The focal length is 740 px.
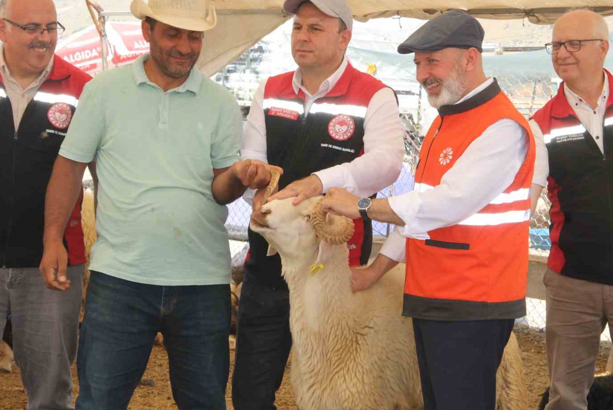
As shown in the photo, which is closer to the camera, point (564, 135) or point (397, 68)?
point (564, 135)

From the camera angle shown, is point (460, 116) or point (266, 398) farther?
point (266, 398)

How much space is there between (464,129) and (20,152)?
2.01m

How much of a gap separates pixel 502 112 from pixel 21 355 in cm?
247

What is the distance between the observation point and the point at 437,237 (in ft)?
9.38

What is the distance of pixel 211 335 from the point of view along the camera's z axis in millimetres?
3179

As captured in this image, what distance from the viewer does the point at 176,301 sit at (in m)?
3.11

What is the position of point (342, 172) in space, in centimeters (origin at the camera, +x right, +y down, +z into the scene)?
(16, -14, 324)

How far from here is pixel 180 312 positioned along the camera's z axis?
10.3ft

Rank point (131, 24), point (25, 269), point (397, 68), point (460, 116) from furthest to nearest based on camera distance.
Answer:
point (131, 24) > point (397, 68) > point (25, 269) > point (460, 116)

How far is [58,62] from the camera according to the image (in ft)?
11.9

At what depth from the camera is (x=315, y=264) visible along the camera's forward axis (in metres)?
3.36

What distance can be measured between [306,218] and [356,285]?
0.51 metres

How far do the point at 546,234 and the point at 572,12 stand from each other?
4.70 m

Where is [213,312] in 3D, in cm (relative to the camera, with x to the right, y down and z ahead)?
(-40, 46, 318)

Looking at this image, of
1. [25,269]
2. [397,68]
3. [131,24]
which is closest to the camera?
[25,269]

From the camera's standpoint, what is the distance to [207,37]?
7661 mm

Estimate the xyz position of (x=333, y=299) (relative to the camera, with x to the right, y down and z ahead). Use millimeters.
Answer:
(127, 453, 3549)

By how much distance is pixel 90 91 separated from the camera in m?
3.07

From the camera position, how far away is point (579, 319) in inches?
154

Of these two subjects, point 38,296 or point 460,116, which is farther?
point 38,296

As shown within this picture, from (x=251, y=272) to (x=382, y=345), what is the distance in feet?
2.41

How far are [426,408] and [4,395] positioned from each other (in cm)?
391
